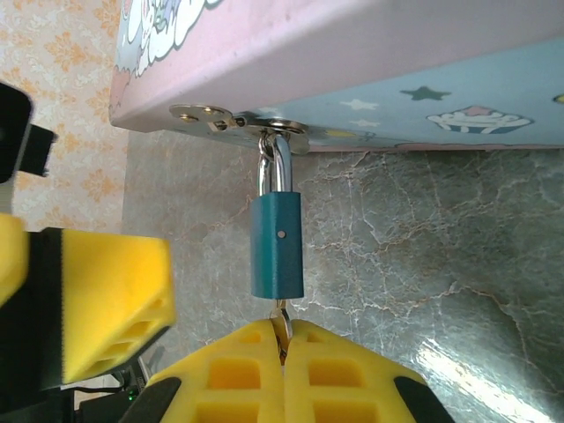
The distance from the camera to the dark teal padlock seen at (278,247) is 0.08 metres.
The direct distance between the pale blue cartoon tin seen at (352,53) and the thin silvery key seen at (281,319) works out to 0.06 metres.
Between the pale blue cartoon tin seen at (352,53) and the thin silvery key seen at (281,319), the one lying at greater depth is the thin silvery key.
